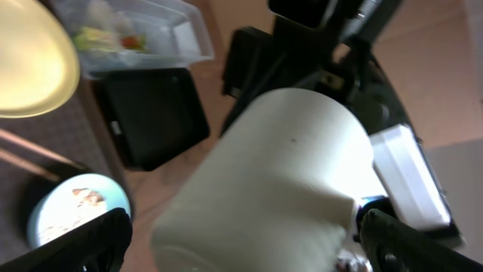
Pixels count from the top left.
Query: How far is it, along the gripper's heading, from the fingertips to the white bowl at 49,210? Use centimeters. Leave out the unit.
Result: 17
Query: Where does the white bowl at 49,210 sit laterally compared with the fingertips? Use centimeters.
Result: left 25
